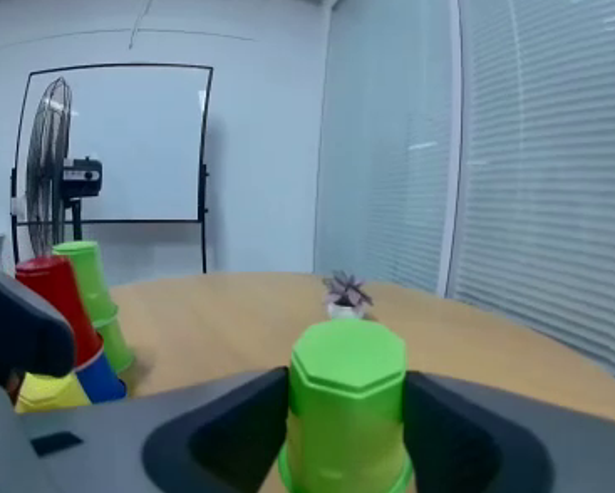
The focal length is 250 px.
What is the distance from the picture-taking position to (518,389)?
0.748 feet

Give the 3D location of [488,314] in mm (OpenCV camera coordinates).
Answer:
(394, 154, 461)

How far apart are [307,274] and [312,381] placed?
2.250 feet

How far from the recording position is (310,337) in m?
0.106

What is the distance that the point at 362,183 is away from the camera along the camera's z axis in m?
1.059

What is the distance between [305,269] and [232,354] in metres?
1.431

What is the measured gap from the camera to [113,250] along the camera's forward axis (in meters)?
1.501

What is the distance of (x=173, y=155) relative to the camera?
1.308 metres

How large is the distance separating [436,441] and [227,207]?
1.709 m

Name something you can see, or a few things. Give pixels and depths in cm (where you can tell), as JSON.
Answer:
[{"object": "cup", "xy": [346, 420], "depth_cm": 8.1}, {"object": "standing fan", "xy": [49, 176]}]

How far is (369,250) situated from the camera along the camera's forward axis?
101.5 centimetres

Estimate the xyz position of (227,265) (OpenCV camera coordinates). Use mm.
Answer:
(-543, 129, 1698)

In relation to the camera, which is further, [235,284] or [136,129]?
[136,129]

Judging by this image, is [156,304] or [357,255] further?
[357,255]

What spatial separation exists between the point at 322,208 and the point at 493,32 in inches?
47.15

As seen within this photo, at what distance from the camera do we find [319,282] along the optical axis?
68.8 centimetres

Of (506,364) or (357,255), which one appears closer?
(506,364)

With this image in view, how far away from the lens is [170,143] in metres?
1.294
